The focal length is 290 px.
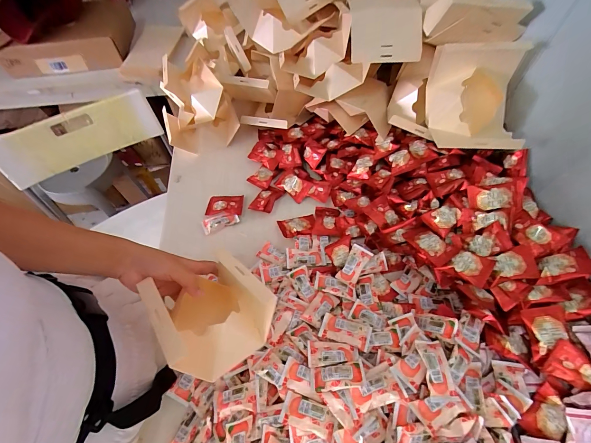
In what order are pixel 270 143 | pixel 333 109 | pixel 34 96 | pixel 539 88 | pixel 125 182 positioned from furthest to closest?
pixel 125 182 > pixel 34 96 > pixel 270 143 > pixel 333 109 > pixel 539 88

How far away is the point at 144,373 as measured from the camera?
377 mm

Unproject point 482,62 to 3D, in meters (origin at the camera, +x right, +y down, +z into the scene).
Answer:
(0.307, -0.262, 0.475)

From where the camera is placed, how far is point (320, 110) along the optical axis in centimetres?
65.2

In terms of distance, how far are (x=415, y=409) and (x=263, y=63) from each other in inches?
29.07

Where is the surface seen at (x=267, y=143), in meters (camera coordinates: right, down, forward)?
(-0.069, -0.190, 0.702)

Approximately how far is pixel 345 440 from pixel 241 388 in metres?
0.154

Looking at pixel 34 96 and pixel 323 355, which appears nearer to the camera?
pixel 323 355

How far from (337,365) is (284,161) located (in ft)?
1.441

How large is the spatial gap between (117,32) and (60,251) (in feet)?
3.151

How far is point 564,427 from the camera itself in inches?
14.25

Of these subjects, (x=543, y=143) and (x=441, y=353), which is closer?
(x=441, y=353)

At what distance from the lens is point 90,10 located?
37.63 inches

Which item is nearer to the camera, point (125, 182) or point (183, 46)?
point (183, 46)

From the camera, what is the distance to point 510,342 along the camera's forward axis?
1.361ft

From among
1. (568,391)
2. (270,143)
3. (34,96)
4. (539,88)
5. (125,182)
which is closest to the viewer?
(568,391)

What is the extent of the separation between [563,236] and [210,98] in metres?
0.691

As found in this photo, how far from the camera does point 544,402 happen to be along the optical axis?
0.378 metres

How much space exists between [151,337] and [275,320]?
18.3 centimetres

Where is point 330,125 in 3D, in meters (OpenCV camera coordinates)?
(0.084, -0.229, 0.693)

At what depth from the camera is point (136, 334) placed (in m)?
0.391

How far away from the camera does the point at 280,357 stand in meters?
0.442

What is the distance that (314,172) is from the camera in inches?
25.98
